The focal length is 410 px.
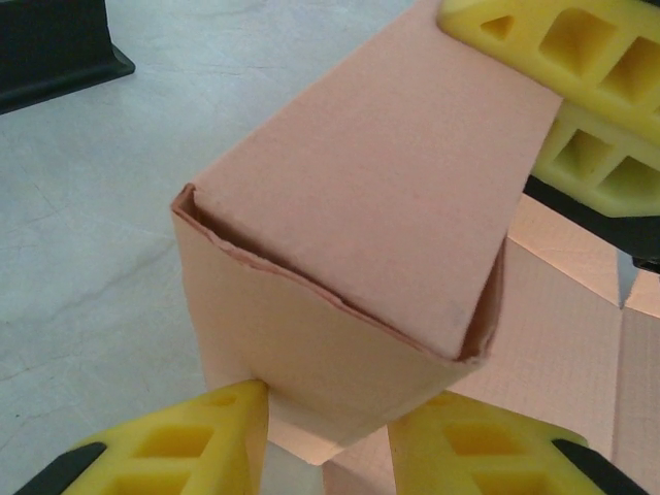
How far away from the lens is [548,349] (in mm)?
178

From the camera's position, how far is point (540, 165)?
0.299 ft

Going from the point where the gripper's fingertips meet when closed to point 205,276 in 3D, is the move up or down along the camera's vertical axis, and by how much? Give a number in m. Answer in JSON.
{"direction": "up", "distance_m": 0.031}

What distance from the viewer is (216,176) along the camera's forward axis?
0.054m

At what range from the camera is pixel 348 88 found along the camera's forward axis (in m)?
0.069

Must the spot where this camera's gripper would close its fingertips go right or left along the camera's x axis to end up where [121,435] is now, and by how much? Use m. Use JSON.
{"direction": "left", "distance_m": 0.034}

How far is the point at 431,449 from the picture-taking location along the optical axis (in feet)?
0.202

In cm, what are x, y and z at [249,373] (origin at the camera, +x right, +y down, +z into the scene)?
(-1.6, 2.7, 8.8)

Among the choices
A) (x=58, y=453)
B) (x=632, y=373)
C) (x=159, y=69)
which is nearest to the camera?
(x=58, y=453)

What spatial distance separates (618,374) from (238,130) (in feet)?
0.689

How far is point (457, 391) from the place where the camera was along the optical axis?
0.156 meters

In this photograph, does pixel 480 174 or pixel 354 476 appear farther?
pixel 354 476

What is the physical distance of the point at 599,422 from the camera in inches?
6.51

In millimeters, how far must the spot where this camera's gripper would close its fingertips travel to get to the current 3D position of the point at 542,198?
70

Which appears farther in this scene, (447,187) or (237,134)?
(237,134)

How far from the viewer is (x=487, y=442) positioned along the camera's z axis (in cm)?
7.1

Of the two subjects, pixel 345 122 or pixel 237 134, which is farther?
pixel 237 134

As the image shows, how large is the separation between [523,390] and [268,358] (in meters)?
0.133

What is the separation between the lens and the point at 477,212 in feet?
0.192

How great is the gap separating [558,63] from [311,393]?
0.079 meters

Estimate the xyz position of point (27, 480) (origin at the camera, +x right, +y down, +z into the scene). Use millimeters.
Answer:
(-80, 62, 108)

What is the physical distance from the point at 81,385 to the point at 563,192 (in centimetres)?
14.4

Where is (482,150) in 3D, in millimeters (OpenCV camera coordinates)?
(26, -16, 66)

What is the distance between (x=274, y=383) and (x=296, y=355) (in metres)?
0.020

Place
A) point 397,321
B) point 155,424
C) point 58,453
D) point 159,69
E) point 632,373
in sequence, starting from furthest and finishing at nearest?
point 159,69
point 632,373
point 58,453
point 155,424
point 397,321

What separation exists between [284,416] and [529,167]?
0.078 meters

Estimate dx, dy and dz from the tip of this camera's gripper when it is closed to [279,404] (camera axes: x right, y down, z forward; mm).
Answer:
(-11, 1, 2)
